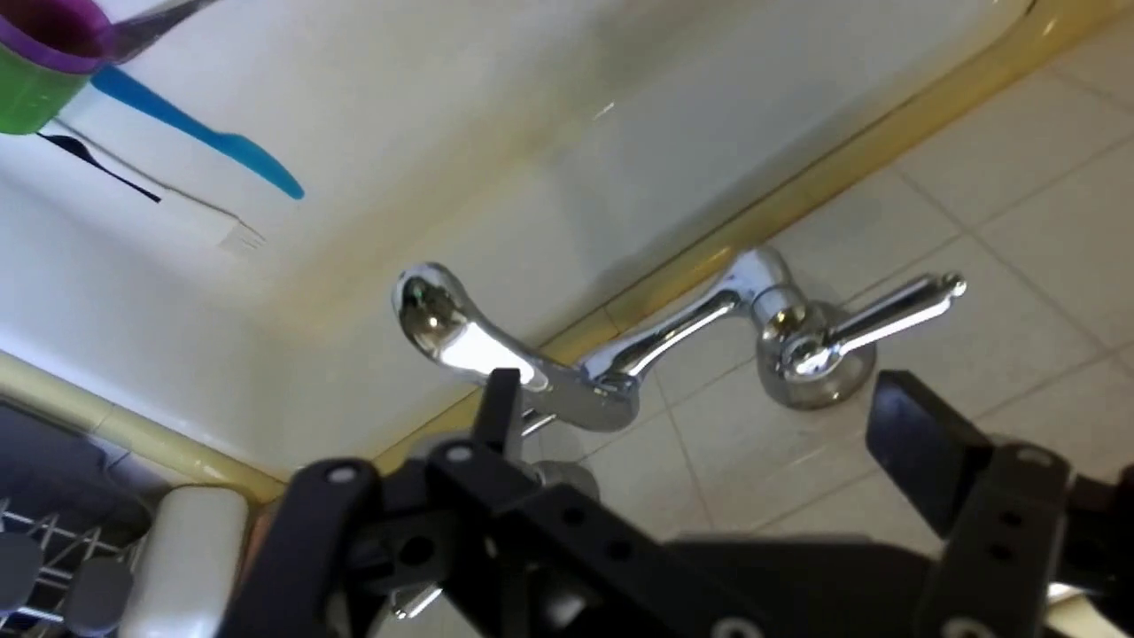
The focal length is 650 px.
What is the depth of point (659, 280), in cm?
51.4
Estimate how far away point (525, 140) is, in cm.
60.2
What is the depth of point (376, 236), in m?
0.638
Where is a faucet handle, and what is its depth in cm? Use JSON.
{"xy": [919, 302], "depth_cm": 29.0}
